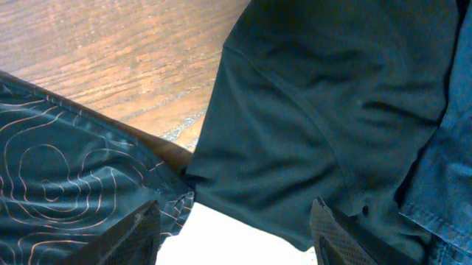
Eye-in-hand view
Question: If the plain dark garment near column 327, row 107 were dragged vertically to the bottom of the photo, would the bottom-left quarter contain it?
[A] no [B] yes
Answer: [A]

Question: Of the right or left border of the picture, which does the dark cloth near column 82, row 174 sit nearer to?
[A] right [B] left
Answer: [B]

